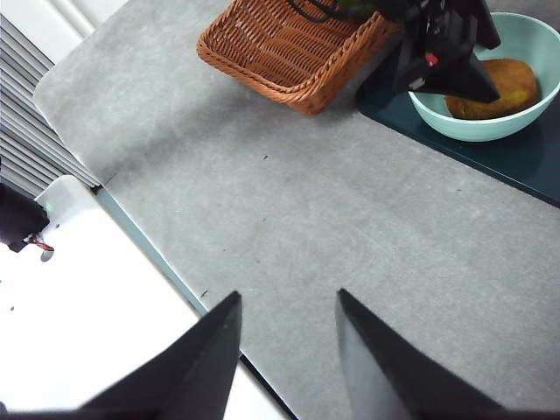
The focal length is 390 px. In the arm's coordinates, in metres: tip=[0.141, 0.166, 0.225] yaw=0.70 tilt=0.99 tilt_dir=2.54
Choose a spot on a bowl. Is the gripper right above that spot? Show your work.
Bowl: pixel (490, 130)
Going straight down, the gripper lands at: (391, 394)
Error right in the image: about 0.105 m
Error up in the image: about 0.173 m
Image right, in the arm's axes = (cos(yaw), sin(yaw)) = (cos(0.70), sin(0.70)) = (0.765, 0.644)
Image up, in the arm's axes = (-sin(yaw), cos(yaw)) = (-0.644, 0.765)
Move = error right * image right + error up * image up = 0.105 * (0.765, 0.644) + 0.173 * (-0.644, 0.765) = (-0.031, 0.200) m
Goal = tip + move = (0.141, 0.166) + (-0.031, 0.200) = (0.110, 0.366) m
Length of the move = sqrt((-0.031)^2 + 0.200^2) = 0.202 m
Lined up (within 0.02 m)? 0.202 >= 0.02, so no
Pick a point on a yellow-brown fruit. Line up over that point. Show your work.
Yellow-brown fruit: pixel (514, 82)
Going straight down, the gripper lands at: (391, 394)
Error right in the image: about 0.132 m
Error up in the image: about 0.211 m
Image right, in the arm's axes = (cos(yaw), sin(yaw)) = (cos(0.70), sin(0.70)) = (0.765, 0.644)
Image up, in the arm's axes = (-sin(yaw), cos(yaw)) = (-0.644, 0.765)
Move = error right * image right + error up * image up = 0.132 * (0.765, 0.644) + 0.211 * (-0.644, 0.765) = (-0.035, 0.246) m
Goal = tip + move = (0.141, 0.166) + (-0.035, 0.246) = (0.106, 0.412) m
Length of the move = sqrt((-0.035)^2 + 0.246^2) = 0.248 m
Lined up to begin with (within 0.02 m)? 0.248 >= 0.02, so no
